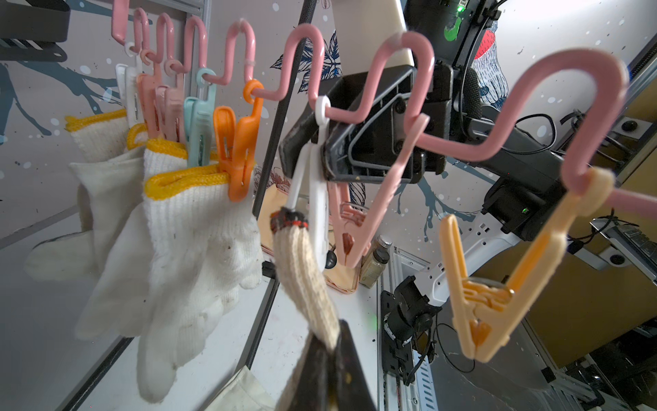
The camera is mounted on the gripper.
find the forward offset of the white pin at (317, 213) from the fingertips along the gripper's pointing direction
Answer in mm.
approximately 30 mm
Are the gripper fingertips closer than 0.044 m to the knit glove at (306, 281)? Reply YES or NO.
YES
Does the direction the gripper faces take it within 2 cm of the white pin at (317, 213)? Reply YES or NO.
NO
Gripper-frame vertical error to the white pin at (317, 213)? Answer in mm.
up 35 mm
